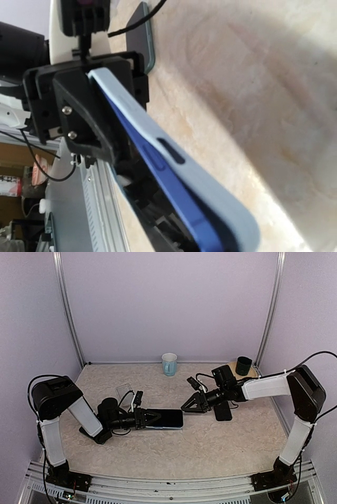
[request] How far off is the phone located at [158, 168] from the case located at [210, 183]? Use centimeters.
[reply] 2.2
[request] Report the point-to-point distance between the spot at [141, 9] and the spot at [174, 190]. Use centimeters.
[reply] 39.6
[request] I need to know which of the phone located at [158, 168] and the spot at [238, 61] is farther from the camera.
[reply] spot at [238, 61]
